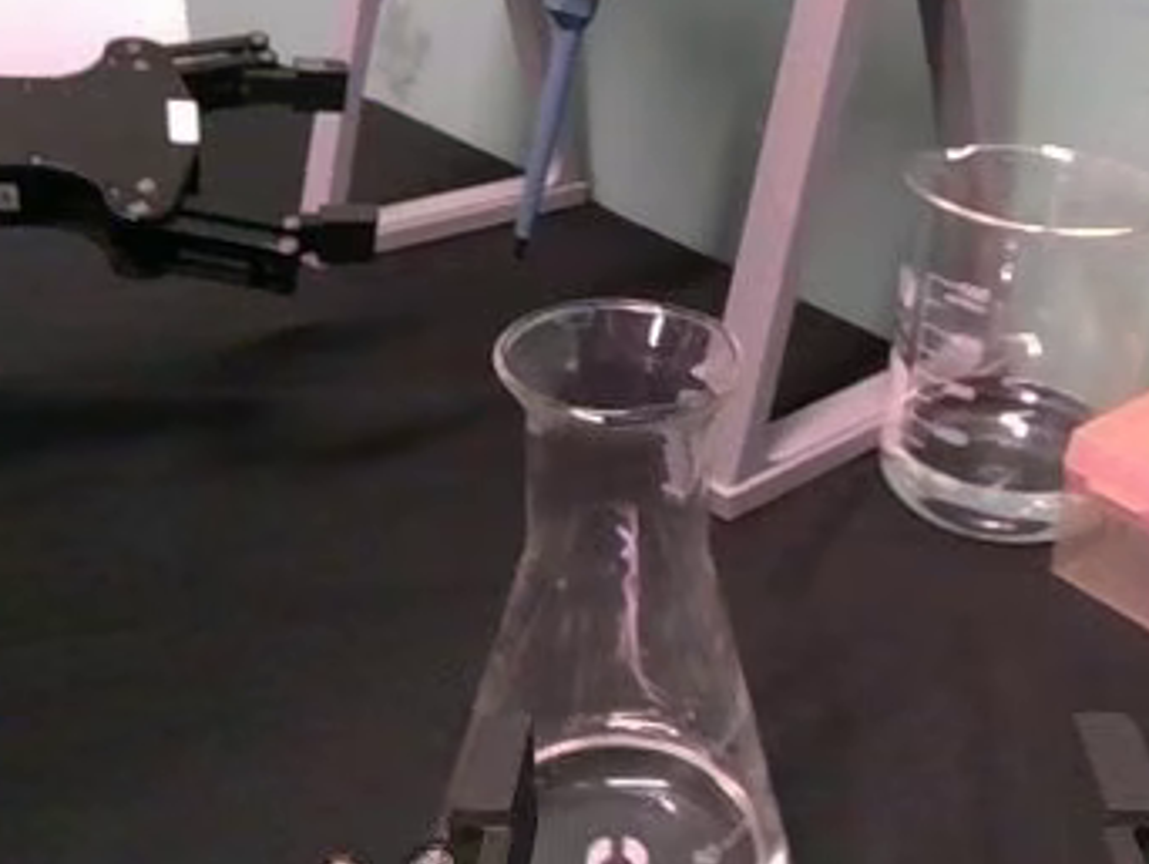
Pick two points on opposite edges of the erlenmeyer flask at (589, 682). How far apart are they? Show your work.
Physical span ≈ 5.1 cm
Endpoints: (480, 688), (742, 674)
Span in the image = √((742 - 480)² + (688 - 674)²) = 262 px
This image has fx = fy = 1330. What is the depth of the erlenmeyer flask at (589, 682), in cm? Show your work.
Distance = focal length × physical span / span in the image = 1330 × 5.1 / 262 = 25.9 cm
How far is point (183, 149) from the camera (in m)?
0.399
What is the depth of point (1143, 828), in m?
0.144
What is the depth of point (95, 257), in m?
0.622
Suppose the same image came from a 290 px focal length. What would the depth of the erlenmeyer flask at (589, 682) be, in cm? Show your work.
Distance = focal length × physical span / span in the image = 290 × 5.1 / 262 = 5.6 cm
